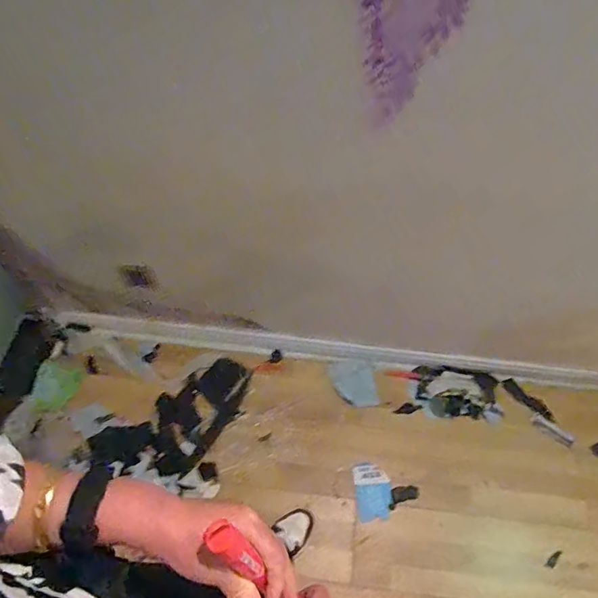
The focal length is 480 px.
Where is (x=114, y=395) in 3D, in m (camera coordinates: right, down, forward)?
(-0.567, 0.297, 1.474)

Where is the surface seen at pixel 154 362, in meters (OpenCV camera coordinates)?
(-0.457, 0.202, 1.515)

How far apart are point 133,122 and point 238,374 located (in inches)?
34.93

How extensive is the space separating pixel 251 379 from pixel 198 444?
0.803 feet

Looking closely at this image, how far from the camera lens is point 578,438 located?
1.387 m

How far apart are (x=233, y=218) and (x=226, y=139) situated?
33.9 cm

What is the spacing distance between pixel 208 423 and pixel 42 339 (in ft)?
1.881

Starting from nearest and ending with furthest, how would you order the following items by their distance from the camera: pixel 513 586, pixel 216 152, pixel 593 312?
pixel 216 152 → pixel 513 586 → pixel 593 312

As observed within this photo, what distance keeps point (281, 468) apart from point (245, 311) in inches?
18.25

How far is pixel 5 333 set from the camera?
1.386 m

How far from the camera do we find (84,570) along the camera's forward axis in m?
0.369

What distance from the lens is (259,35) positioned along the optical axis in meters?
0.705

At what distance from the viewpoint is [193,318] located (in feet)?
4.768

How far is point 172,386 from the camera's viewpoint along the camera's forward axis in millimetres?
1487

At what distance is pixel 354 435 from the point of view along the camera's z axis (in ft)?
4.625

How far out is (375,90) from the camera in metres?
0.760

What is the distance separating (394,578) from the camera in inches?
46.97

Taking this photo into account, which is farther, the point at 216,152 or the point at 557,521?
the point at 557,521

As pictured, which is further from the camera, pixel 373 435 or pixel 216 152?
pixel 373 435

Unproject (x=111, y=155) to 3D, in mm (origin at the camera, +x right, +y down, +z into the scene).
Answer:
(-330, -253, 842)

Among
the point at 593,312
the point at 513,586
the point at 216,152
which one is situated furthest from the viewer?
the point at 593,312

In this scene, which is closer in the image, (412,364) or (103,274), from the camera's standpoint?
(103,274)

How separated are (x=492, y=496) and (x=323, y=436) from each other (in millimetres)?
487
